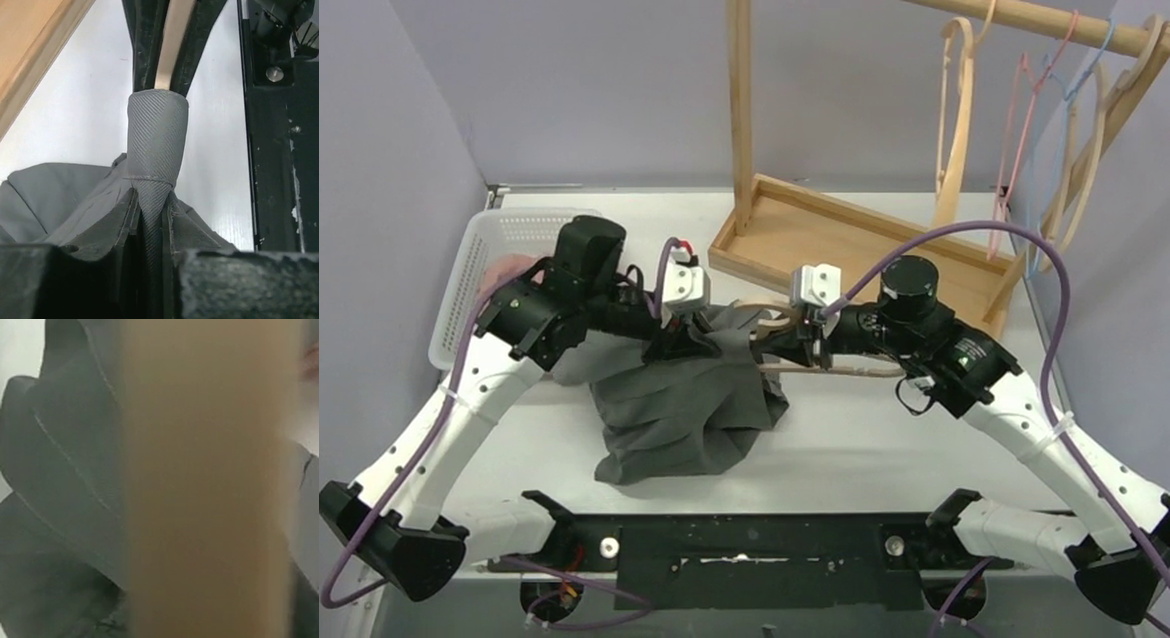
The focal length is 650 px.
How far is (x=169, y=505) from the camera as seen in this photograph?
0.054m

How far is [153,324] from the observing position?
1.97 inches

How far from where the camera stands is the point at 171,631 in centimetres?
5.7

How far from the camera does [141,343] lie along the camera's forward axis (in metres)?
0.051

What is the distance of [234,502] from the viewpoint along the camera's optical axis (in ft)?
0.174

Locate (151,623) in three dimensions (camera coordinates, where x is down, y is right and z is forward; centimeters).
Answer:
(1.3, 0.0, 5.6)

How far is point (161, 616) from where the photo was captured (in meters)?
0.056

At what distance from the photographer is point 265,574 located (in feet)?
0.181

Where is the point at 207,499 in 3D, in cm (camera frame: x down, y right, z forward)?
(0.2, 0.4, 5.3)

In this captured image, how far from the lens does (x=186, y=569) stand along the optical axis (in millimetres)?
55

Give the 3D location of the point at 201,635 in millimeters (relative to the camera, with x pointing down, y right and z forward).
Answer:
(14, 4, 57)

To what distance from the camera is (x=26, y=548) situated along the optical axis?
16.95 inches
